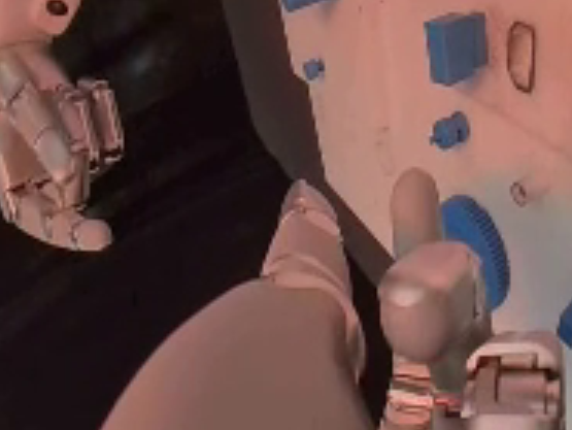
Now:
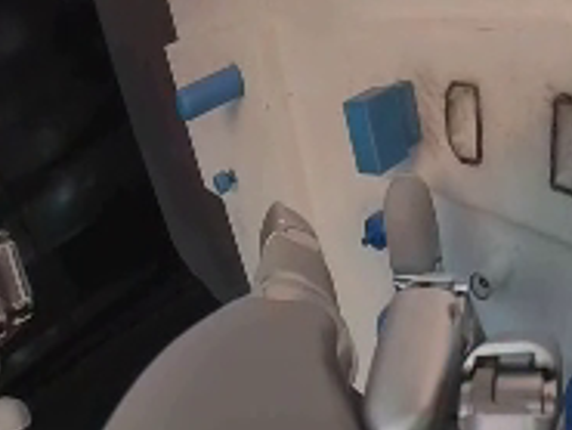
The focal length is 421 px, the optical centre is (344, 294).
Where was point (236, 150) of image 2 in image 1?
[327, 42]
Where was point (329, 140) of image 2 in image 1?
[410, 50]
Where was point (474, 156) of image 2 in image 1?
[527, 85]
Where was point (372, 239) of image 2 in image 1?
[438, 140]
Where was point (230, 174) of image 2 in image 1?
[319, 64]
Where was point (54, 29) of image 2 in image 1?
out of view
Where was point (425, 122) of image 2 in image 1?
[491, 49]
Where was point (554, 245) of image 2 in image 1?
out of view
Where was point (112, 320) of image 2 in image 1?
[183, 185]
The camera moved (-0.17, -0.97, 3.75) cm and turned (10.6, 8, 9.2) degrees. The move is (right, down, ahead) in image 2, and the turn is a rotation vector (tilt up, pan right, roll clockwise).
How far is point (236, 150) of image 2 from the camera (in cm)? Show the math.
In image 1: (327, 42)
Lens distortion: too large to triangulate
Depth: about 26.8 cm
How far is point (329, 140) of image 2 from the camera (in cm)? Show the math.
In image 1: (410, 50)
Lens distortion: too large to triangulate
Depth: about 20.7 cm
